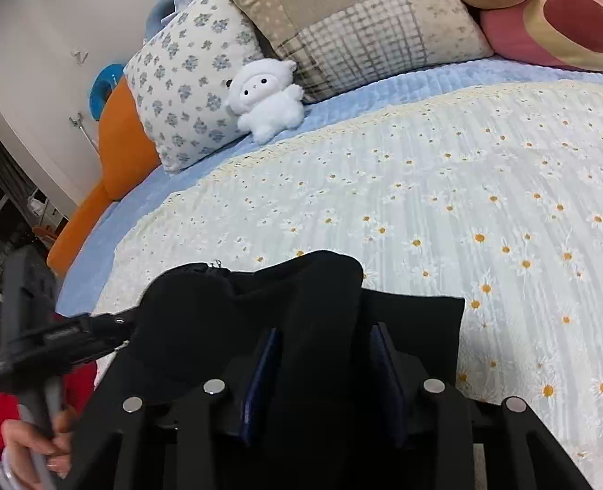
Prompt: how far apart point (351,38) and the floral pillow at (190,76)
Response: 0.332 m

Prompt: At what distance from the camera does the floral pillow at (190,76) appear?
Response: 0.477 m

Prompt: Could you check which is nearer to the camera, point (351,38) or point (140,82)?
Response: Point (351,38)

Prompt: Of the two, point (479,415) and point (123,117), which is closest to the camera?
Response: Point (479,415)

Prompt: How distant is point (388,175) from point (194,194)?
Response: 0.341 m

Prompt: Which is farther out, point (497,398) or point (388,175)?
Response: Point (388,175)

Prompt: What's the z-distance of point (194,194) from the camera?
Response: 0.455 m

